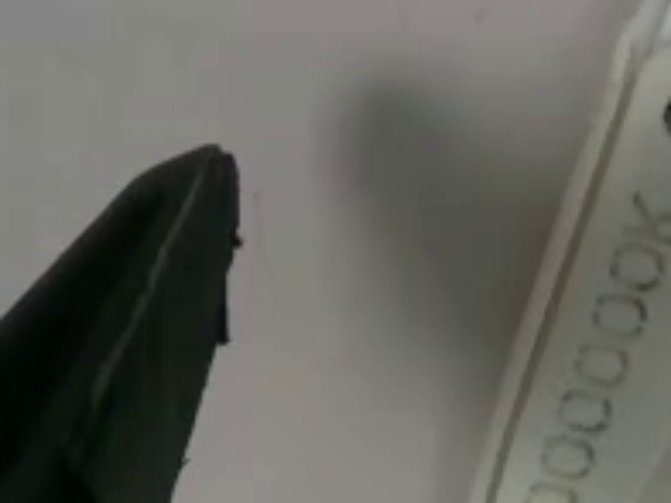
Q1. Measure how far the point at <155, 56> and the point at <22, 11> are from each other. (in centimetres) Leave out the unit.
A1. 2.1

Q2. Measure how far the point at <570, 491> and the point at <480, 159> are from each other. (in centimetres) Leave out the unit.
A2. 5.3

Q3. Measure how far the point at <501, 220> and the point at <655, 172> are from each other. (in centimetres) Leave out the unit.
A3. 2.5

Q4. How far away from the viewer does the point at <570, 491> sit? (in centimetres) Leave out the unit.
A4. 16.9

Q5. How far into the scene is the point at <323, 118>, counting from the camera? (in centimetres) Leave out the unit.
A5. 17.0

Q6. Which of the point at <155, 56> and the point at <655, 172> is the camera farther from?
A6. point at <155, 56>

